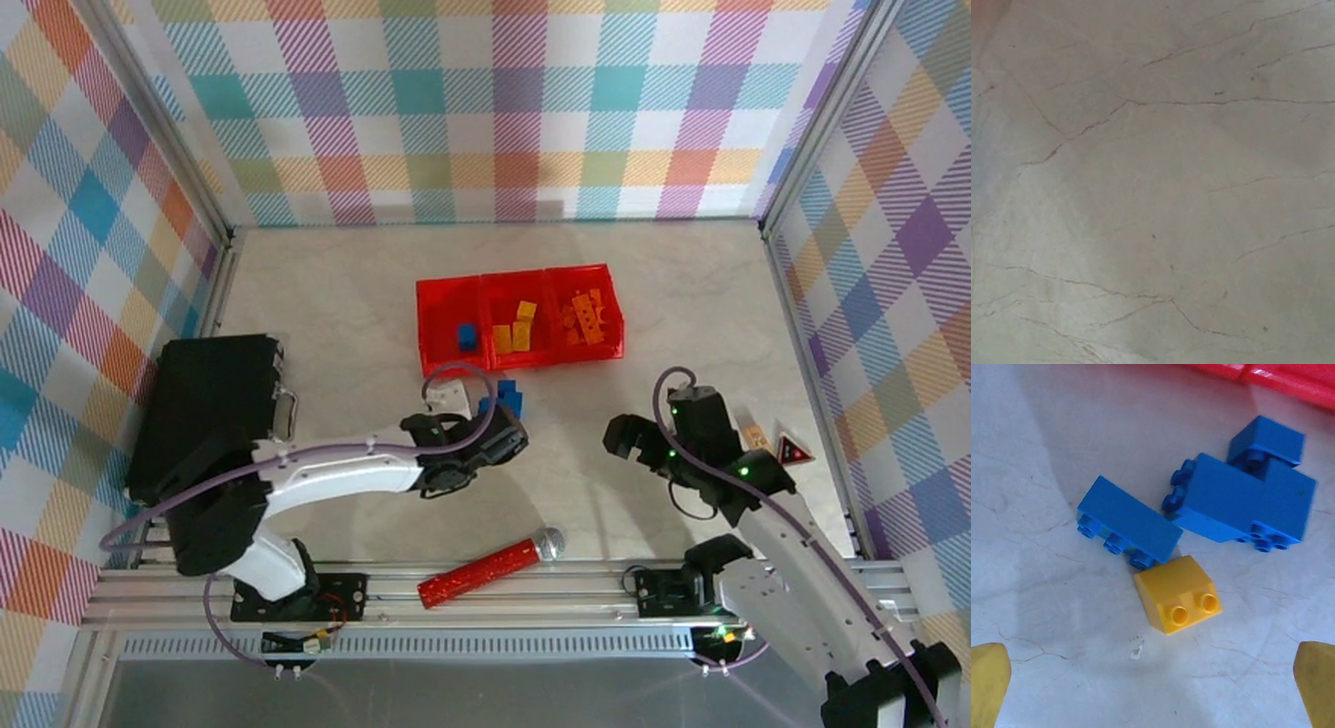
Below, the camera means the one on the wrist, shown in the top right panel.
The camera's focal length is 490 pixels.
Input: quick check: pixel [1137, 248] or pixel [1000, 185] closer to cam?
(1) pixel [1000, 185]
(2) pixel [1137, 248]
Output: (2)
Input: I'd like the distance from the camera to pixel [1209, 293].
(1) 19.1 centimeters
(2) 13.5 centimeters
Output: (1)
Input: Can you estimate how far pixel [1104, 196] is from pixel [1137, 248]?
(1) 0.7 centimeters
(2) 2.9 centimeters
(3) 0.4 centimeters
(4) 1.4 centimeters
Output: (2)
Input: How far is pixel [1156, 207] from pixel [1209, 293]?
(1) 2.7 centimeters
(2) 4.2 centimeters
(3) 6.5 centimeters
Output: (2)
